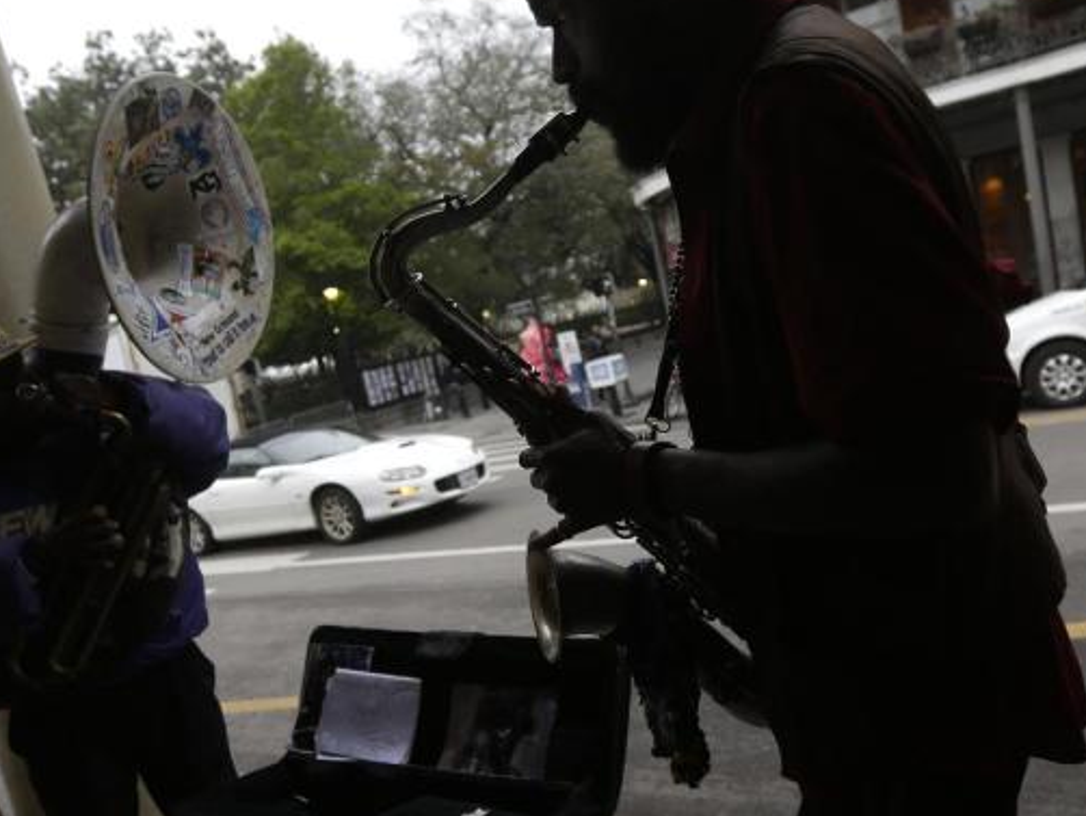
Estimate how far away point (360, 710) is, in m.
2.805
